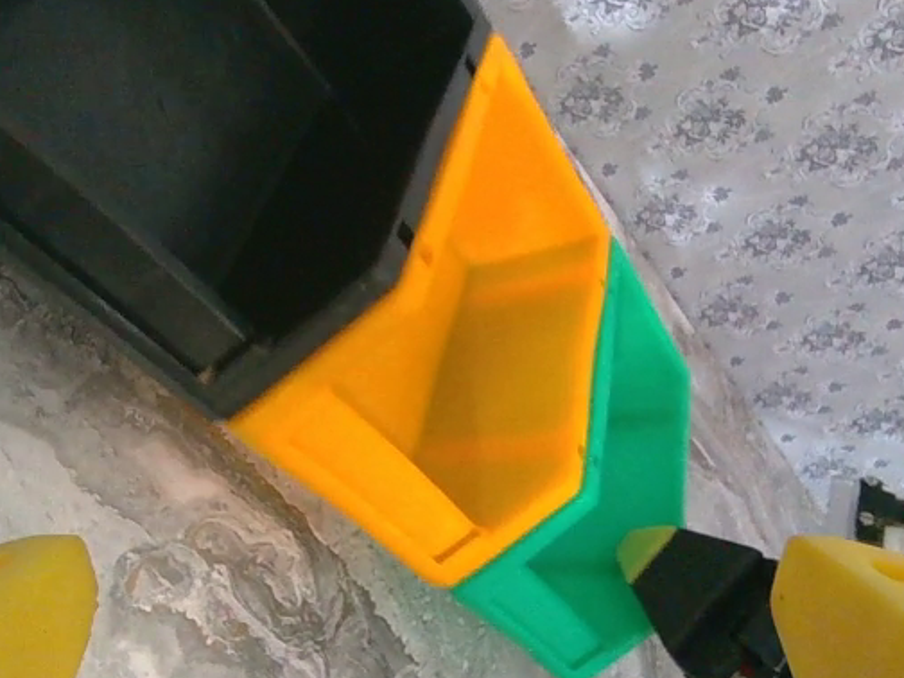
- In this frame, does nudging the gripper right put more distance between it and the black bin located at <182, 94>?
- yep
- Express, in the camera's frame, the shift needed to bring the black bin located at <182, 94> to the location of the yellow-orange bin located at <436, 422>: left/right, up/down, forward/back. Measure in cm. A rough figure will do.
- right 10 cm, then down 13 cm, then forward 7 cm
